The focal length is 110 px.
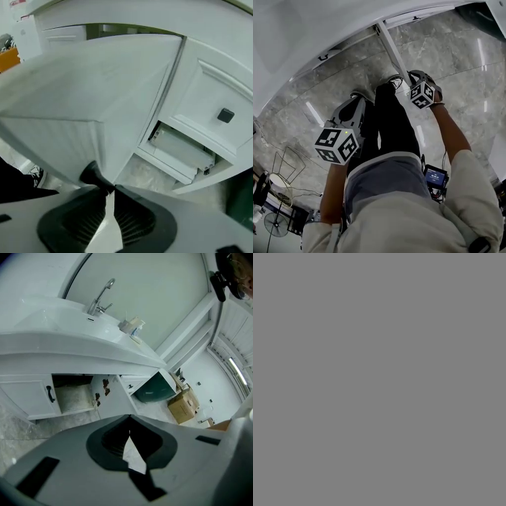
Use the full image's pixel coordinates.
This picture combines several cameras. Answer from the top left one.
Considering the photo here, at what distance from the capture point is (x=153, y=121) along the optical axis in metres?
0.35

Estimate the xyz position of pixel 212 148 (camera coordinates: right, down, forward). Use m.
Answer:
(0.241, 0.056, 0.264)

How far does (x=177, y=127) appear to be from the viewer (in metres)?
0.29

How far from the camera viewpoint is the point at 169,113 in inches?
11.28

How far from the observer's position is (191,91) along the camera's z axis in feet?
0.73

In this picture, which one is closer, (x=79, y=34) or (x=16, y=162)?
(x=79, y=34)

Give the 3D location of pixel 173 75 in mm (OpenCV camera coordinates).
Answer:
(104, -113, 223)

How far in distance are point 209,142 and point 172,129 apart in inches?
5.29

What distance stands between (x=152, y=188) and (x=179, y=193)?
16.8 centimetres

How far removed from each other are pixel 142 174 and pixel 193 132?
45.9 centimetres

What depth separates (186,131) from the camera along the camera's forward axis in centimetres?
28.4

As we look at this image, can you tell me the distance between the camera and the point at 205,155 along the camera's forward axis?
342mm

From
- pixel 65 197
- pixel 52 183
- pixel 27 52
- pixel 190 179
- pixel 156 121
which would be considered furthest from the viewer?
pixel 27 52

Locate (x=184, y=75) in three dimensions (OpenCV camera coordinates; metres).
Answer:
(0.122, -0.107, 0.208)

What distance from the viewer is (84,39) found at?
0.909 ft

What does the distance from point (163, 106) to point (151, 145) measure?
0.25 metres

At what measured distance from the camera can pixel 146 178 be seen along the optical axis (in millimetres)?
616

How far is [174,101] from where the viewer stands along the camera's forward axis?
10.25 inches

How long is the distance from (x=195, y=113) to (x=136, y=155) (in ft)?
1.70

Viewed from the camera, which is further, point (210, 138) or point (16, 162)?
point (16, 162)

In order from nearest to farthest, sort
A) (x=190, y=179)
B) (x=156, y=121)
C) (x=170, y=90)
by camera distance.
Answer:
(x=170, y=90)
(x=156, y=121)
(x=190, y=179)

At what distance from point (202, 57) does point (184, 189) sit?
1.906 ft

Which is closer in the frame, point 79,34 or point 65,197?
point 65,197
